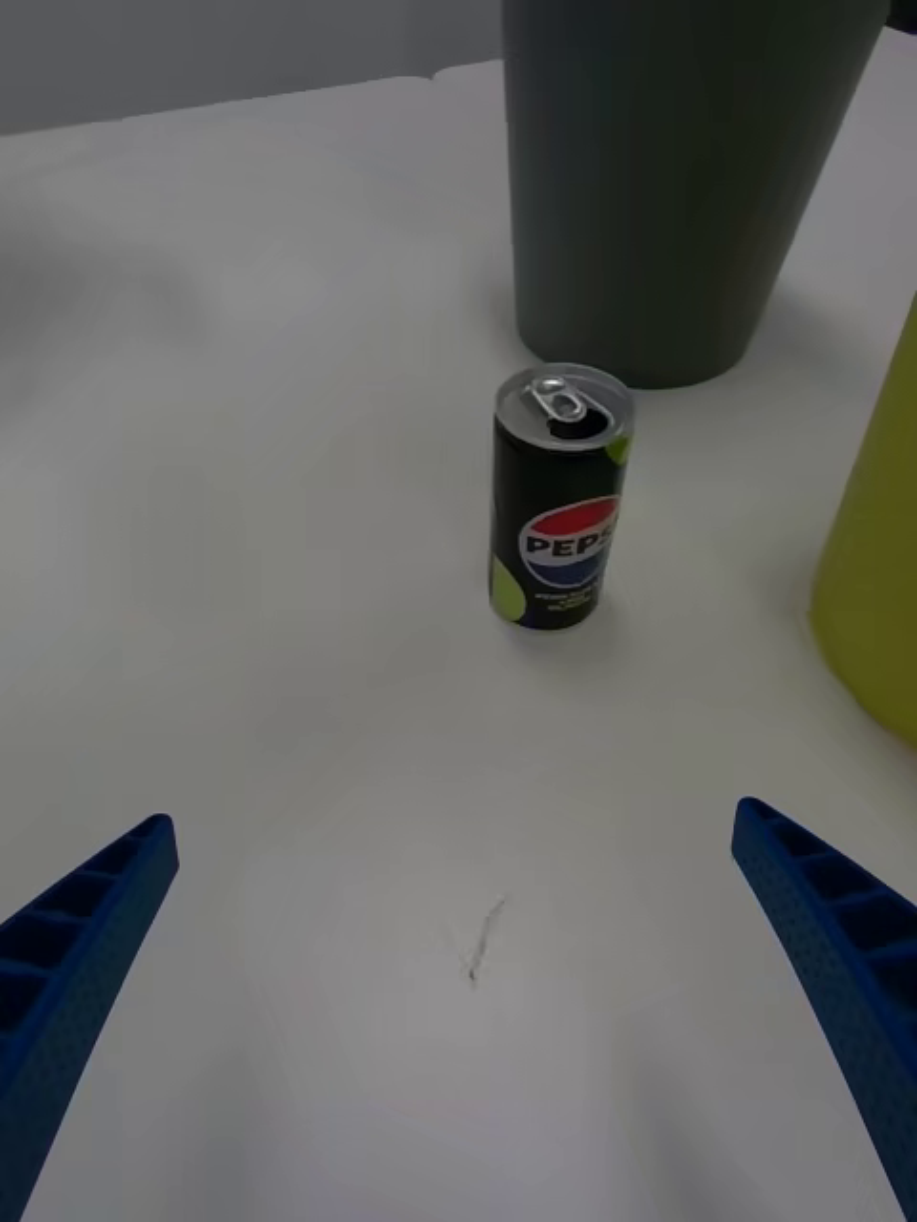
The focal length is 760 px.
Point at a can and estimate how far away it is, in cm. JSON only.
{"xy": [560, 503], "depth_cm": 27.5}
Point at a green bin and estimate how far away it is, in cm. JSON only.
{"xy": [874, 556], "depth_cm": 27.9}
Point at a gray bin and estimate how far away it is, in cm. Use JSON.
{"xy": [669, 180], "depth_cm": 35.8}
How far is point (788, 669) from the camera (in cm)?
32.3
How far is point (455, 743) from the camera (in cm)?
29.6
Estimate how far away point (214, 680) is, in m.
0.31
